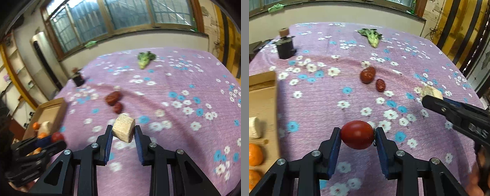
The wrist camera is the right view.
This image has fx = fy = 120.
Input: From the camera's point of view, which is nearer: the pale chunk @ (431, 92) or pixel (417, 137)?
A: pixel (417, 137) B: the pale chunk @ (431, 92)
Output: B: the pale chunk @ (431, 92)
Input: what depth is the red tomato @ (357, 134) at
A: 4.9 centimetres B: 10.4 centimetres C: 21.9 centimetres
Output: B: 10.4 centimetres
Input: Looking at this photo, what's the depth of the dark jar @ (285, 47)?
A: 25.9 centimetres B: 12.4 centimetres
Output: A: 25.9 centimetres
